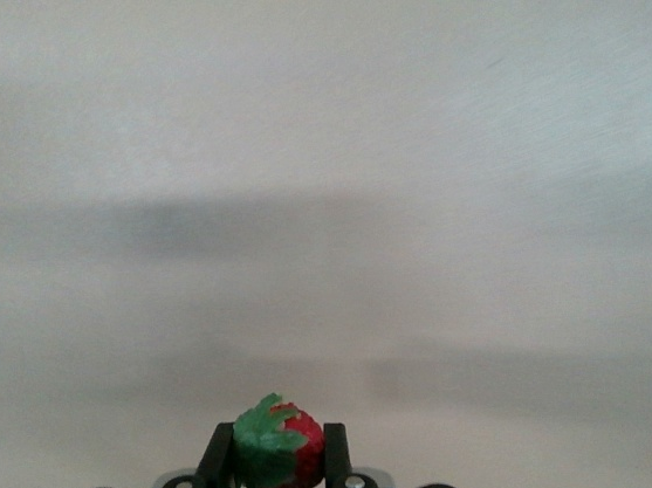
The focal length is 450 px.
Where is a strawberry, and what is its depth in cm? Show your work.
Location: (275, 452)
Opposite edges: (238, 482), (314, 421)
Span in pixels = sqrt((314 - 238)^2 + (482 - 421)^2) = 97 px
Actual span: about 2.9 cm
Distance from the camera = focal length * actual span / span in pixels = 450 * 2.9 / 97 = 13.5 cm
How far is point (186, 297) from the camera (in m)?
0.233
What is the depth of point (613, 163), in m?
0.184
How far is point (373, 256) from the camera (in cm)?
21.1
